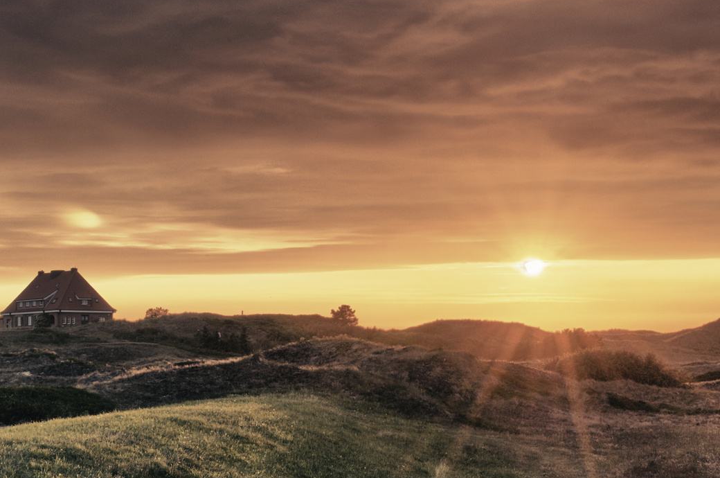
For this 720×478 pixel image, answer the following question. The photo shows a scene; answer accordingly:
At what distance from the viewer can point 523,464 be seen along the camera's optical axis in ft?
107

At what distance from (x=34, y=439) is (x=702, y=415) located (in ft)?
150

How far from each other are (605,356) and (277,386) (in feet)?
122

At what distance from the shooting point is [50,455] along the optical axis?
1568cm

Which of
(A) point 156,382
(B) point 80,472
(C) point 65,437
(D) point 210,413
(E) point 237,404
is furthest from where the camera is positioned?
(A) point 156,382

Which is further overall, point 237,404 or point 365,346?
point 365,346

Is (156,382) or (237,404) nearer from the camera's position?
(237,404)

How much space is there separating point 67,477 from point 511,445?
93.0ft

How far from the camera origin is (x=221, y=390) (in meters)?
42.2

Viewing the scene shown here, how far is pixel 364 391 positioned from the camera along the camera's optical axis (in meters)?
44.6

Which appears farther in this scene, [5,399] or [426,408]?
[426,408]

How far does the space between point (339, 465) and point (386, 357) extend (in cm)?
3183

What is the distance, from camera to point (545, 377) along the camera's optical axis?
5619cm

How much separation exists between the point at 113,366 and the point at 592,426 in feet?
132

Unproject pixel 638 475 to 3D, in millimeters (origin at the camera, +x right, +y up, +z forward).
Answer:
(13810, -11859, 30847)

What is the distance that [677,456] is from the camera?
32.3 metres

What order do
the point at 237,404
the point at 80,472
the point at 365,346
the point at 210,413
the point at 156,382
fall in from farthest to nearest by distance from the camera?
the point at 365,346, the point at 156,382, the point at 237,404, the point at 210,413, the point at 80,472

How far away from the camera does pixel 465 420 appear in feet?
140

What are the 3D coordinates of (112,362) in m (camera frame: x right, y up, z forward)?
(-29.40, -14.78, 69.20)

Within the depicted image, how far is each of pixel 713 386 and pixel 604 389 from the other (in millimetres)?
16240

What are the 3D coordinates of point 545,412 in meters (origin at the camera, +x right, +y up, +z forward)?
(13.75, -13.03, 45.72)

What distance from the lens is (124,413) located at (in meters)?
25.1

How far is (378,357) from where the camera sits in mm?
55439
